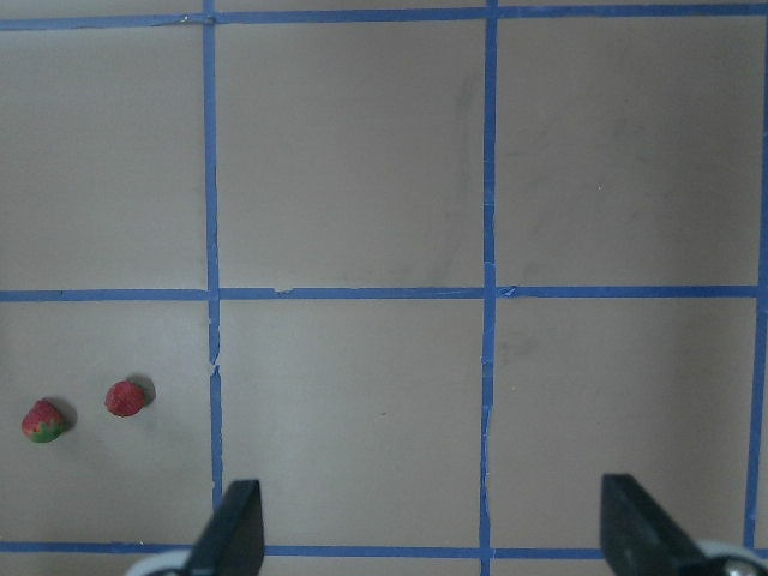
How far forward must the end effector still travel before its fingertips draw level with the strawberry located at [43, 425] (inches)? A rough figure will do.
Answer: 12in.
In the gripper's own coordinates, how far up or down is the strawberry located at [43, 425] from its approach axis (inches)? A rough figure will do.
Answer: 4in down.
